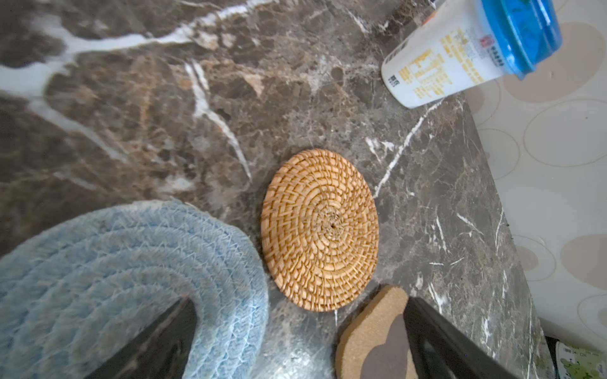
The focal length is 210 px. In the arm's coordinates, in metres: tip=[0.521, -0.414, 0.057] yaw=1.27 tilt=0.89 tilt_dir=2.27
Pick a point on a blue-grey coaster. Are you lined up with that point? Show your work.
Blue-grey coaster: pixel (91, 279)
Where the gripper would land if lowered vertically: (271, 296)
Gap right in the image ≈ -0.077 m
Gap up in the image ≈ 0.015 m
Image right, in the arm's axes = (cos(yaw), sin(yaw)) = (cos(1.27), sin(1.27)) = (0.296, 0.955)
Image up, in the arm's axes = (-sin(yaw), cos(yaw)) = (-0.955, 0.296)
Move = gap right × image right + gap up × image up = -0.077 × (0.296, 0.955) + 0.015 × (-0.955, 0.296) = (-0.037, -0.069) m
Goal = tip + move = (0.521, -0.414) + (-0.037, -0.069) = (0.484, -0.483) m
Distance to move = √((-0.037)² + (-0.069)²) = 0.078 m
Lined up (within 0.02 m)? 0.078 ≥ 0.02, so no
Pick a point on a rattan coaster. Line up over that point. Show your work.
Rattan coaster: pixel (319, 213)
Where the gripper would land if lowered vertically: (271, 296)
Gap right in the image ≈ 0.035 m
Gap up in the image ≈ 0.046 m
Image right, in the arm's axes = (cos(yaw), sin(yaw)) = (cos(1.27), sin(1.27)) = (0.296, 0.955)
Image up, in the arm's axes = (-sin(yaw), cos(yaw)) = (-0.955, 0.296)
Move = gap right × image right + gap up × image up = 0.035 × (0.296, 0.955) + 0.046 × (-0.955, 0.296) = (-0.034, 0.047) m
Goal = tip + move = (0.521, -0.414) + (-0.034, 0.047) = (0.487, -0.367) m
Distance to move = √((-0.034)² + 0.047²) = 0.058 m
Lined up before moving (within 0.02 m)? 0.058 ≥ 0.02, so no
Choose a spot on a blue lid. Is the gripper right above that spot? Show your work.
Blue lid: pixel (523, 22)
Where the gripper would land if lowered vertically: (271, 296)
Gap right in the image ≈ 0.139 m
Gap up in the image ≈ 0.168 m
Image right, in the arm's axes = (cos(yaw), sin(yaw)) = (cos(1.27), sin(1.27)) = (0.296, 0.955)
Image up, in the arm's axes = (-sin(yaw), cos(yaw)) = (-0.955, 0.296)
Move = gap right × image right + gap up × image up = 0.139 × (0.296, 0.955) + 0.168 × (-0.955, 0.296) = (-0.119, 0.182) m
Goal = tip + move = (0.521, -0.414) + (-0.119, 0.182) = (0.402, -0.232) m
Distance to move = √((-0.119)² + 0.182²) = 0.217 m
Lined up (within 0.02 m)? 0.217 ≥ 0.02, so no
